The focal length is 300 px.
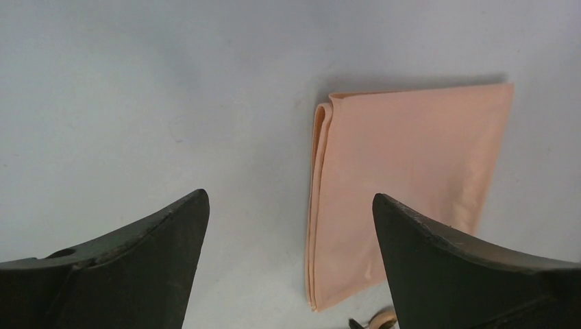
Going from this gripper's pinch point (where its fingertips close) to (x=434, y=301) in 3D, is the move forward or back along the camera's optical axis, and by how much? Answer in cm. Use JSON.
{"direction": "back", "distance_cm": 6.4}

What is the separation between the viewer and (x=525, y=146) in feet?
1.38

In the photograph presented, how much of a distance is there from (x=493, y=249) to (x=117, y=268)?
0.328 feet

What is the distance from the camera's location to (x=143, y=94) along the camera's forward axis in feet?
0.59

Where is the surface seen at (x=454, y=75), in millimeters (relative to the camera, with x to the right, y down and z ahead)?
(166, -92, 297)

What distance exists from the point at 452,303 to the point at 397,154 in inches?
9.56

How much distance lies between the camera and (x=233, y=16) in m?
0.19

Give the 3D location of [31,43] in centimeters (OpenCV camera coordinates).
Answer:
(-13.4, -6.3, 15.0)

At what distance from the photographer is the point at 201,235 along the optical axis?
142mm

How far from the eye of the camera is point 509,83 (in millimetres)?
334

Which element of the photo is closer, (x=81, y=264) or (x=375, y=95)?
(x=81, y=264)

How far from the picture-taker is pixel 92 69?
0.17 metres

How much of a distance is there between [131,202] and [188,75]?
9.6cm

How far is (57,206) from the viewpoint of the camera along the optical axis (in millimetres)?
184

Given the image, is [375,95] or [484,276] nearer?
[484,276]

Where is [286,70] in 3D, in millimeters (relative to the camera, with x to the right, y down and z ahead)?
(-4, -70, 216)

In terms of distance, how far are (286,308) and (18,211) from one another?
25.1 cm

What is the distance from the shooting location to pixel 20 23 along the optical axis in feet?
0.48

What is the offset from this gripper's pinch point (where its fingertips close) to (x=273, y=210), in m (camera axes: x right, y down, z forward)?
(-0.015, 0.021, 0.111)

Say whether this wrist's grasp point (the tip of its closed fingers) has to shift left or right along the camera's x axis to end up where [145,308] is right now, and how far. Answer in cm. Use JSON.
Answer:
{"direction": "left", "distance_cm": 4.3}

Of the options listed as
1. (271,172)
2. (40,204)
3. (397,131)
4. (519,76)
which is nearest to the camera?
(40,204)

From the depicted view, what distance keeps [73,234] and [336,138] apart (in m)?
0.21

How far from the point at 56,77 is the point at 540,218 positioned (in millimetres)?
734

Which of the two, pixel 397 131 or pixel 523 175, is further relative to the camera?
pixel 523 175

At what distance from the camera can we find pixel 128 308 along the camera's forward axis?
0.259 feet

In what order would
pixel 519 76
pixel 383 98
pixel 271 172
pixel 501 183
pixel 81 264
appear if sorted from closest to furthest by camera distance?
pixel 81 264
pixel 271 172
pixel 383 98
pixel 519 76
pixel 501 183

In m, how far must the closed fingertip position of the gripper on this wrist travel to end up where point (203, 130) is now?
0.09
